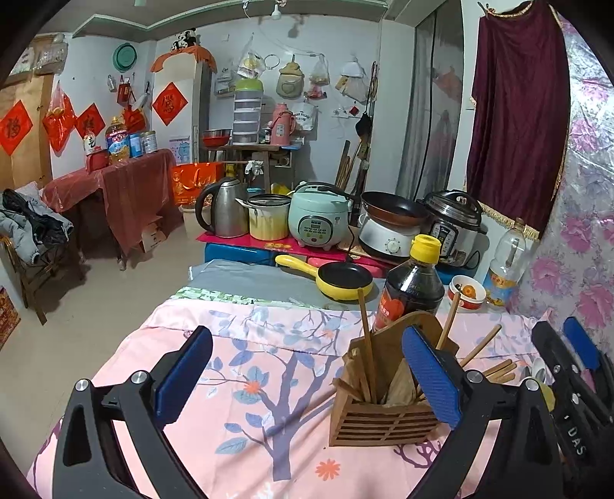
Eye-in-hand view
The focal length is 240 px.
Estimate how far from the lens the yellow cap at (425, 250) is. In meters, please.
0.231 m

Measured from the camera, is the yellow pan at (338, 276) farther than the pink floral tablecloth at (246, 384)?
Yes

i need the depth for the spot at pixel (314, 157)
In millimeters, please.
2120 mm

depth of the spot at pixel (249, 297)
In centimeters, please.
55.7 cm

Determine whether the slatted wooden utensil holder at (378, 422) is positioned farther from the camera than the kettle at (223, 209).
No

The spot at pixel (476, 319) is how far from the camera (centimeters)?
48.1 cm

